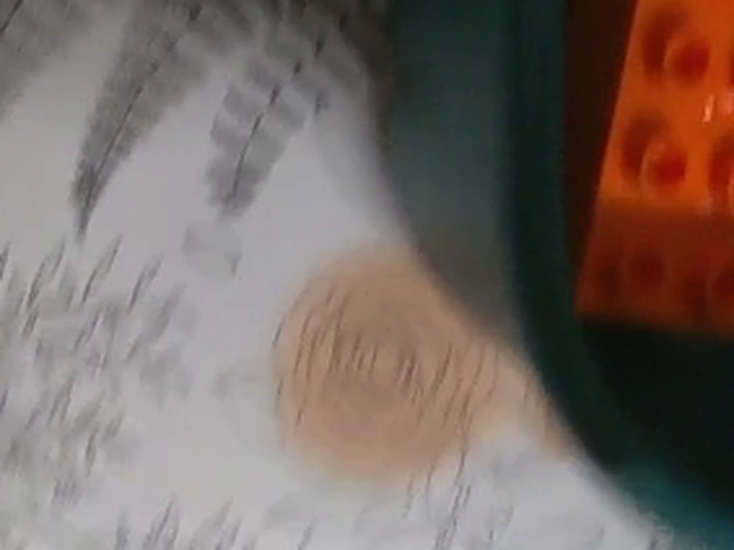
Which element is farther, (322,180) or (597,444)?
(322,180)

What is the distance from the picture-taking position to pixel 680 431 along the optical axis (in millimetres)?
147

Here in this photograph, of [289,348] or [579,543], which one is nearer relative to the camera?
[289,348]

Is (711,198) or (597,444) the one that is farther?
(711,198)

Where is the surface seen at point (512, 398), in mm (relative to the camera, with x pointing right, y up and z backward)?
(25, -21, -180)

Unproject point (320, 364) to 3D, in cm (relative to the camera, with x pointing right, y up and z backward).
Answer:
(-0.8, -1.4, -16.6)

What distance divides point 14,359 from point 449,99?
75 mm

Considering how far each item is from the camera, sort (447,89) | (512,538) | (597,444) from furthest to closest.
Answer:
(512,538) → (447,89) → (597,444)

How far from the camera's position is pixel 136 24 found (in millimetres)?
145

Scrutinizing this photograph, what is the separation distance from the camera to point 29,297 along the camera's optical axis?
0.485 ft

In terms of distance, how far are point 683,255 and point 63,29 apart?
0.10 meters

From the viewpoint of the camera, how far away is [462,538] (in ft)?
0.60

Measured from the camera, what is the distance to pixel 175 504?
0.16 meters

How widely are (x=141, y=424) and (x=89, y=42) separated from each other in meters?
0.06

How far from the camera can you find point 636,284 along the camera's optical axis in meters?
0.16

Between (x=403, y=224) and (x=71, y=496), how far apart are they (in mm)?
67

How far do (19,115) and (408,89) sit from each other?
0.06 metres

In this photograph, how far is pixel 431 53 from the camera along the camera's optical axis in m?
0.13

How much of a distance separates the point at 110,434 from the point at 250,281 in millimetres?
32

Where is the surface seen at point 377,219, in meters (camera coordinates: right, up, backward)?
(0.002, 0.009, -0.165)

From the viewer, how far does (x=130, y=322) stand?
0.15m

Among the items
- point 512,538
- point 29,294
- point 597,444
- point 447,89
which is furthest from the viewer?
point 512,538

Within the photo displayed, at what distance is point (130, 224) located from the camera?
15.1 cm
